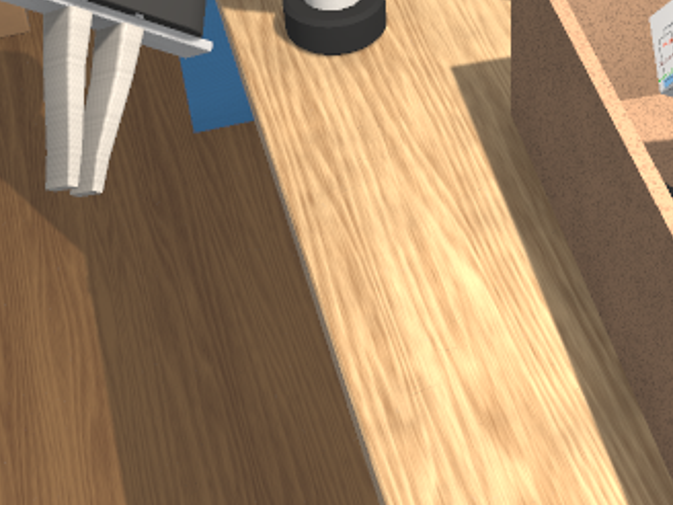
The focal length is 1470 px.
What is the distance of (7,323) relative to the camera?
1988mm

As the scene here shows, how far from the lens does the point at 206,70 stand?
2.18m

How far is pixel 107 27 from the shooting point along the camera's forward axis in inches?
30.83

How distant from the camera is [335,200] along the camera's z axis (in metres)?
1.09
